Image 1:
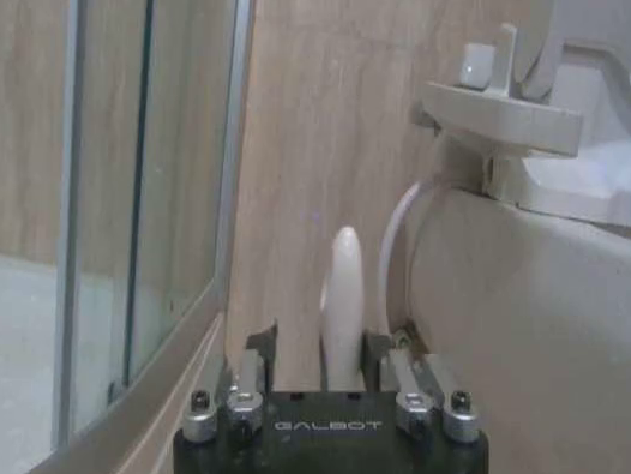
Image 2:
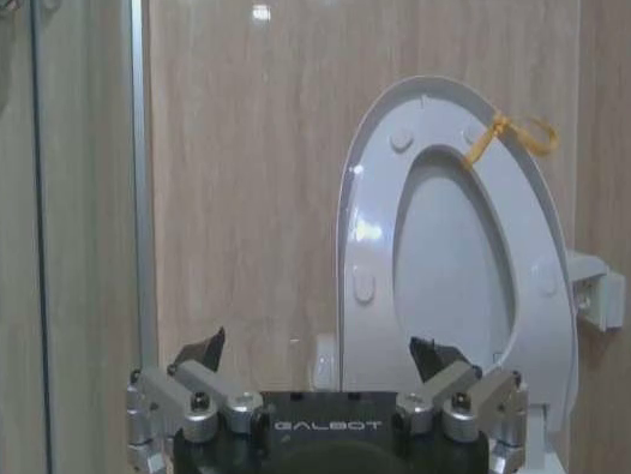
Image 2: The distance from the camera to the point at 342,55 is 0.943 m.
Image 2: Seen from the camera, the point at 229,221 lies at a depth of 0.945 m.
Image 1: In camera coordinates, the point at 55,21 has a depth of 0.774 m.
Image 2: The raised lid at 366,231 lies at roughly 0.634 m from the camera.
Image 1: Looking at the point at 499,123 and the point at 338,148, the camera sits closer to the point at 499,123.
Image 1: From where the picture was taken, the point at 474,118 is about 0.361 m away.
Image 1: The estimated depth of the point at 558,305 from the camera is 0.344 m.
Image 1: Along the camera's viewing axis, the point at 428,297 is 0.580 m out.
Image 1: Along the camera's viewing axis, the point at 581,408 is 0.313 m out.
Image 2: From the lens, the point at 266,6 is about 0.926 m away.
